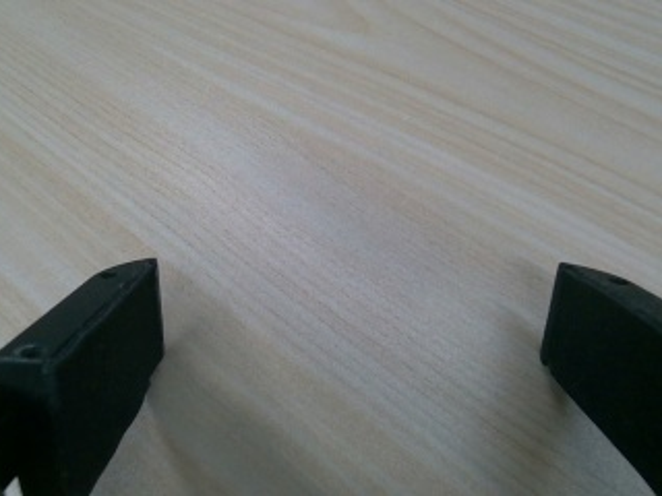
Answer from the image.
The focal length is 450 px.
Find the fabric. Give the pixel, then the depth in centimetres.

No fabric in view, so I can't say.

Does the spot at pixel (561, 472) fall at a range of less than 20 cm from the camera?

yes

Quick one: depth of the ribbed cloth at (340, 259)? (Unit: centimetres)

I can't find the ribbed cloth in this picture.

How far is the matt wood-grain counter at (336, 125) from me, looking through this camera? (Unit: centimetres)

The camera depth at the matt wood-grain counter at (336, 125) is 13.4 cm.

Depth estimate for the spot at pixel (162, 125), please. (Unit: centimetres)

By my estimate, the spot at pixel (162, 125) is 13.2 cm from the camera.

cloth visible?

no

